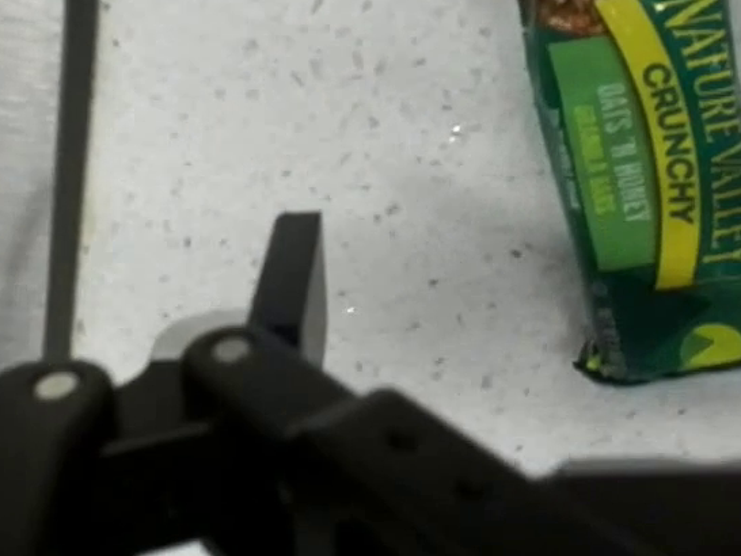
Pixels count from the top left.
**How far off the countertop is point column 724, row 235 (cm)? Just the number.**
2

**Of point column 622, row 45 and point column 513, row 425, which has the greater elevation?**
point column 622, row 45

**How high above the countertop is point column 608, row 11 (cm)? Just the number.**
2

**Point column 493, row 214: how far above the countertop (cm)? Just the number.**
0

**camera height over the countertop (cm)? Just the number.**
21

